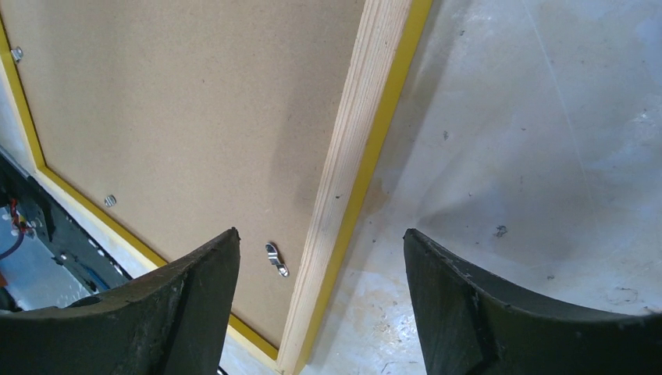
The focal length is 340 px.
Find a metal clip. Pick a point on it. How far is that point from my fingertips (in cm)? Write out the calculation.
Where the fingertips would meet: at (322, 236), depth ≈ 14.9 cm
Metal clip: at (272, 251), depth ≈ 20.2 cm
Ahead = object depth - fingertip depth = 20.2 - 14.9 = 5.3 cm
Right of the fingertips ≈ -3.1 cm
Down from the fingertips ≈ 1.7 cm
Straight-line distance = √(ahead² + right² + down²) = √(5.3² + (-3.1)² + 1.7²) = 6.4 cm
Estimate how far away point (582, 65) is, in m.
0.101
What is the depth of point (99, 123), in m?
0.252
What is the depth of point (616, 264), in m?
0.118
